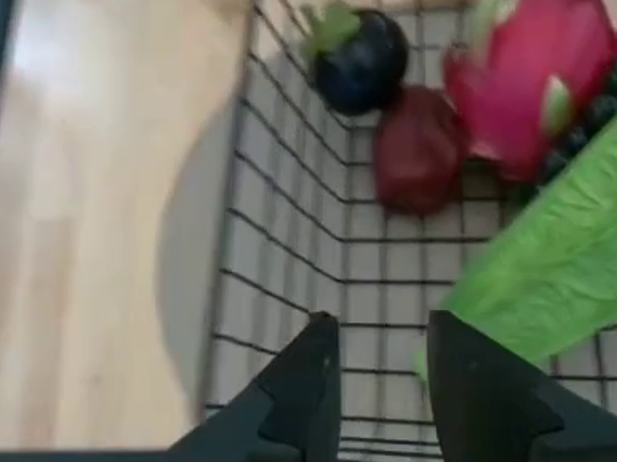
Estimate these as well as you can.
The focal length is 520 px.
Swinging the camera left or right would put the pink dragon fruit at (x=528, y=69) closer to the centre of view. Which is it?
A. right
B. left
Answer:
A
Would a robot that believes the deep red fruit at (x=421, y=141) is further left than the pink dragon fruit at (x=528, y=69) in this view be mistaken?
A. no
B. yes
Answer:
A
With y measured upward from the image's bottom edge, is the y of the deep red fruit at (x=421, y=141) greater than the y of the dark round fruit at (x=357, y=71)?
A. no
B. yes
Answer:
A
